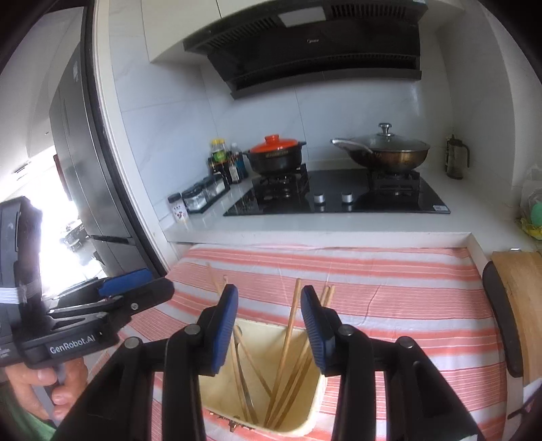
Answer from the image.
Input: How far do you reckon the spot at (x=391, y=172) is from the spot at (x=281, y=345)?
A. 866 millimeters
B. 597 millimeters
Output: B. 597 millimeters
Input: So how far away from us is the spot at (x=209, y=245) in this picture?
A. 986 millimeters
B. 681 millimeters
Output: B. 681 millimeters
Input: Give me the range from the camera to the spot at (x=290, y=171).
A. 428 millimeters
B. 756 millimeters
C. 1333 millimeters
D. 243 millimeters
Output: B. 756 millimeters
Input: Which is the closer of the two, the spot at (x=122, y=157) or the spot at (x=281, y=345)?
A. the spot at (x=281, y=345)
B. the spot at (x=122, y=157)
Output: A. the spot at (x=281, y=345)
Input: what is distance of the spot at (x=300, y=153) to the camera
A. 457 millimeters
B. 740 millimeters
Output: B. 740 millimeters
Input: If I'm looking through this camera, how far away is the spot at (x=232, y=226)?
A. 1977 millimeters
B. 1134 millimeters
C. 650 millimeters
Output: C. 650 millimeters
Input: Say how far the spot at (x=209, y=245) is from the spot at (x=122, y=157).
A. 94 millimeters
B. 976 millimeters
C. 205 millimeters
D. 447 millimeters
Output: D. 447 millimeters
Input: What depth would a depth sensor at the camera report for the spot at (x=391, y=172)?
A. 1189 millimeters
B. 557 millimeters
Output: B. 557 millimeters
